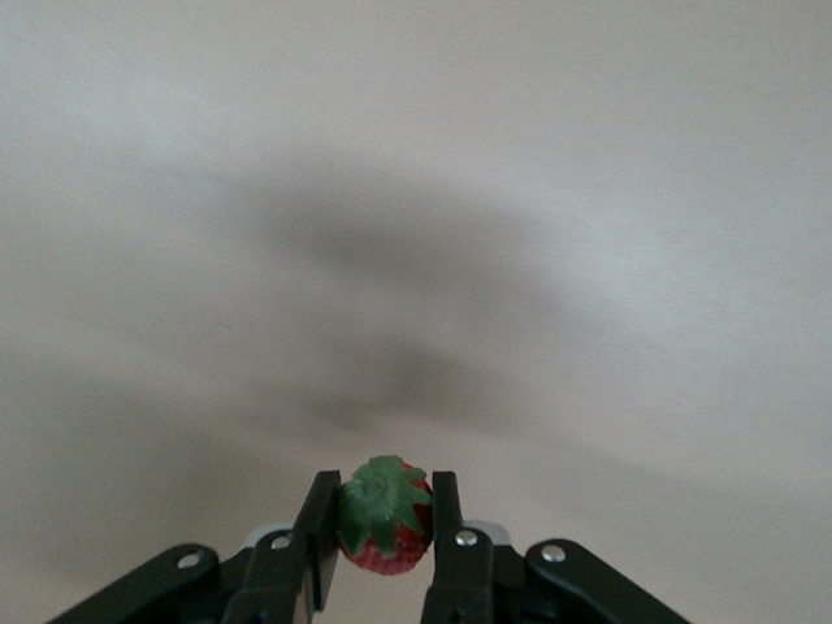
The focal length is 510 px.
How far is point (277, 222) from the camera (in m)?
0.248
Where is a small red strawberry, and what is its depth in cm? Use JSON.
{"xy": [385, 512], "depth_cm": 13.9}
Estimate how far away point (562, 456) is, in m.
0.241
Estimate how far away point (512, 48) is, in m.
0.220
